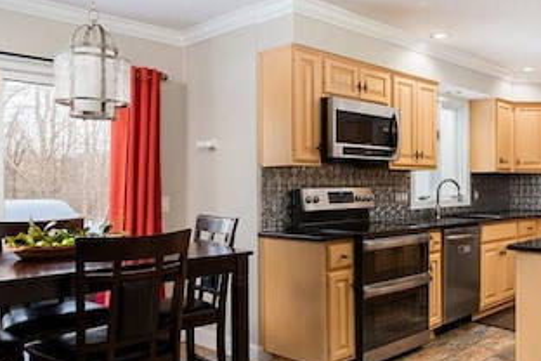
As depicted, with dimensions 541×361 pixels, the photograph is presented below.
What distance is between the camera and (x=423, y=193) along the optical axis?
526 centimetres

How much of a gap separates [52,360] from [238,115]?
7.43 feet

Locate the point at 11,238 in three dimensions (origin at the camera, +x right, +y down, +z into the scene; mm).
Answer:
(-1095, 255, 2650)

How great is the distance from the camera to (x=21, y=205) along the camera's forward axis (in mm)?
4058

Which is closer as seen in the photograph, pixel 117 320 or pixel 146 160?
pixel 117 320

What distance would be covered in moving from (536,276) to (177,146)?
2948mm

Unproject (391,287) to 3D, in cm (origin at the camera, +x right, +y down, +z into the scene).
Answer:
(83, 73, 365)

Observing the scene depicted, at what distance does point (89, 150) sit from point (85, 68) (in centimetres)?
185

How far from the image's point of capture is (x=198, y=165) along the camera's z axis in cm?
451

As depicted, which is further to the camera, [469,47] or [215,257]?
[469,47]

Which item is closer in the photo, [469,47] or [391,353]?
[391,353]

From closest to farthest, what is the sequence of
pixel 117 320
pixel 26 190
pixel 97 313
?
pixel 117 320 → pixel 97 313 → pixel 26 190

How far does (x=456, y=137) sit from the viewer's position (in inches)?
226

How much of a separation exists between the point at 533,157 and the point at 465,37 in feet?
6.87

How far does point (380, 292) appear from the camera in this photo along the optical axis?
11.8 feet

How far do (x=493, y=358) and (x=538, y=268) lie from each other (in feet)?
4.13

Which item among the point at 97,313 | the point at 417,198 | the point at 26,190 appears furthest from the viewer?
the point at 417,198

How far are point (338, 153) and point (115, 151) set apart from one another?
1654 millimetres

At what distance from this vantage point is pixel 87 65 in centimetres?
260

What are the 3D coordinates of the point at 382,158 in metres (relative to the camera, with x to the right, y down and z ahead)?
(0.85, -0.16, 4.07)

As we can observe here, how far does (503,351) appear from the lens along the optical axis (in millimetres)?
3802

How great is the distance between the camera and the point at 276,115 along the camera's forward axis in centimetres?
379

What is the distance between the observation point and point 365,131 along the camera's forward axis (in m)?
3.99
